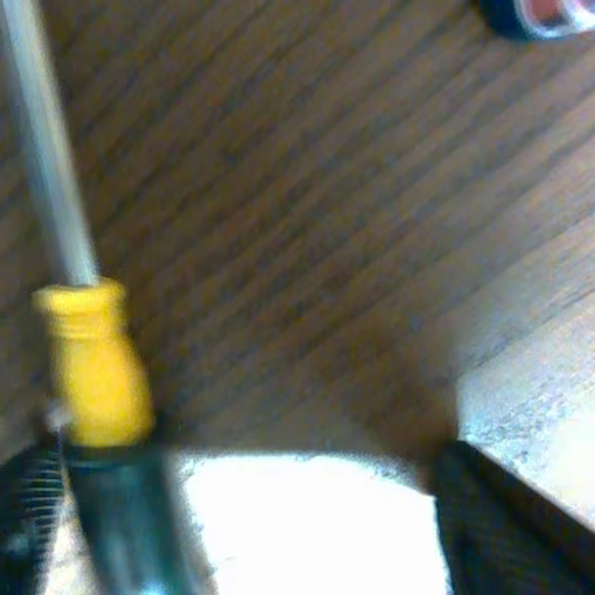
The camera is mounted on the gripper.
> How distant is the small screwdriver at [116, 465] from the gripper fingertips (centimeters)? No need to be exact.
2
